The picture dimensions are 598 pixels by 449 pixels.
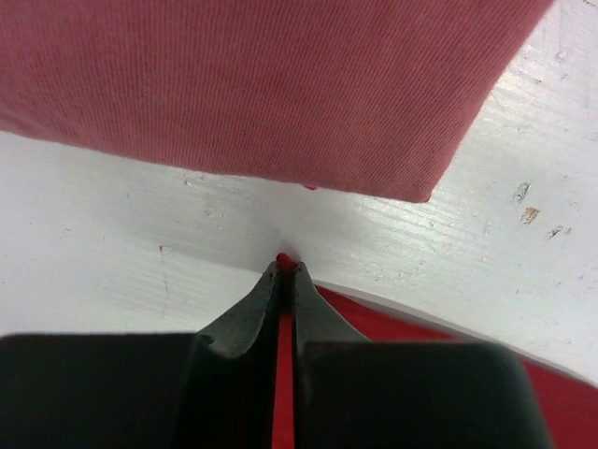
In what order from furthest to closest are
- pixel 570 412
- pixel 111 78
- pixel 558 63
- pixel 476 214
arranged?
1. pixel 570 412
2. pixel 476 214
3. pixel 558 63
4. pixel 111 78

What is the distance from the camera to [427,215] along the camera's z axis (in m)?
0.137

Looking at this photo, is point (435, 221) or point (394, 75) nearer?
point (394, 75)

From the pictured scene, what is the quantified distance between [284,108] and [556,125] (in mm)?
99

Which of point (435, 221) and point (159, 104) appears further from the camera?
point (435, 221)

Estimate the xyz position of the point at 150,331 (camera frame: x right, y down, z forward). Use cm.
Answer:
(-7.3, 4.9, 17.2)

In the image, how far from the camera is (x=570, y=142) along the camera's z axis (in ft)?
0.399

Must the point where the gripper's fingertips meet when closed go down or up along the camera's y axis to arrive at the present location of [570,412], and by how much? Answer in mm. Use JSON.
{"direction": "down", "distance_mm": 73}

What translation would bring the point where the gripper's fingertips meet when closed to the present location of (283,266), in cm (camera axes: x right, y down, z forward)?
(-0.1, -0.9, 0.0)

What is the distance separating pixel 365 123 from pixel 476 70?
0.023 m

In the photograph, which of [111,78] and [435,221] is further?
[435,221]

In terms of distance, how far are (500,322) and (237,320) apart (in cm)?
12.8

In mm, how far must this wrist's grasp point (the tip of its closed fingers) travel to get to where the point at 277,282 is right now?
16

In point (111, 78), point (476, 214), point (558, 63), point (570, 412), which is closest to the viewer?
point (111, 78)

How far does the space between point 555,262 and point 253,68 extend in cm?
14.3

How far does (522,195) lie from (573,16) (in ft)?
0.185

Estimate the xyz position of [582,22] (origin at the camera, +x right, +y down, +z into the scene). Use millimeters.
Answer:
(80, -59, 104)

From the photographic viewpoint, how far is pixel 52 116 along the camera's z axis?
6.9cm

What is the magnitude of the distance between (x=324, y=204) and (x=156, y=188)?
6.3 centimetres

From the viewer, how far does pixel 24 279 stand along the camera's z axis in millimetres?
158

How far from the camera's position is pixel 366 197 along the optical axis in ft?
0.441

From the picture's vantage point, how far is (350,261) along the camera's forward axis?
5.84 inches

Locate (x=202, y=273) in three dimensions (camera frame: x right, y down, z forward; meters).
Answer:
(-0.043, 0.019, 0.153)

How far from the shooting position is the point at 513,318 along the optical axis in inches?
6.35

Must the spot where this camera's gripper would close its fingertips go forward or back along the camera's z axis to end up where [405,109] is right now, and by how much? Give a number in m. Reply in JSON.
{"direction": "back", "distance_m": 0.076}

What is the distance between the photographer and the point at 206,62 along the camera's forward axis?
2.43 inches

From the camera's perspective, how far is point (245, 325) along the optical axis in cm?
8.9
